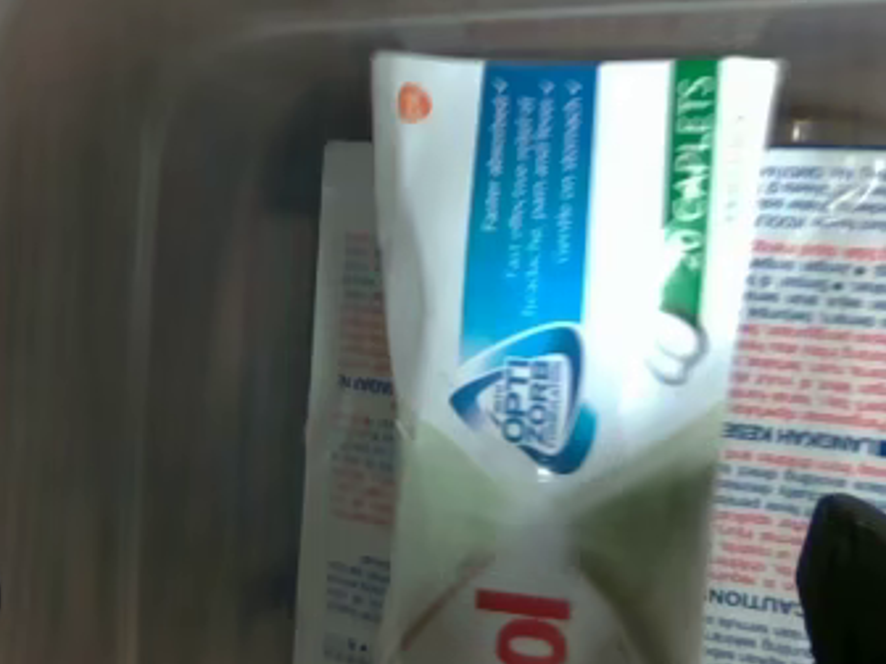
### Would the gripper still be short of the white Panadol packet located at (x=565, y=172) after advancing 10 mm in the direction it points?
yes

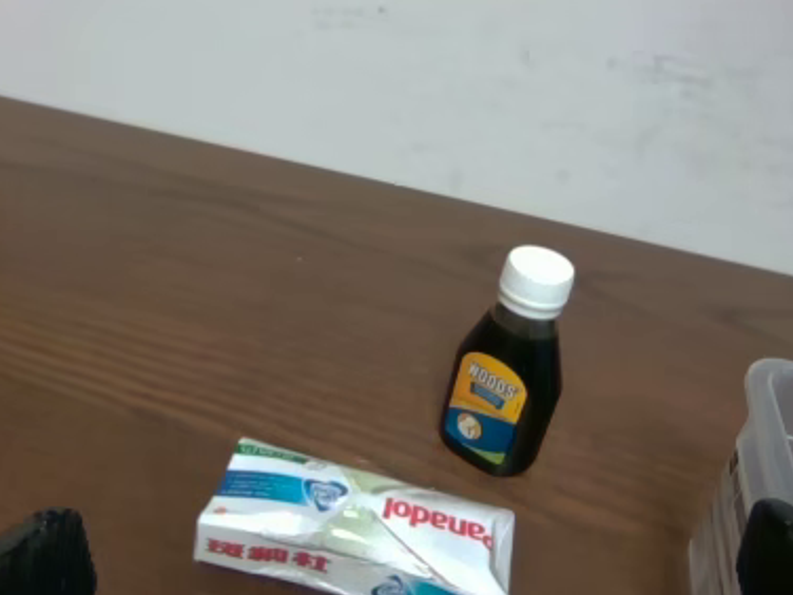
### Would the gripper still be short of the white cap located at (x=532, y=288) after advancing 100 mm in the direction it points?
yes

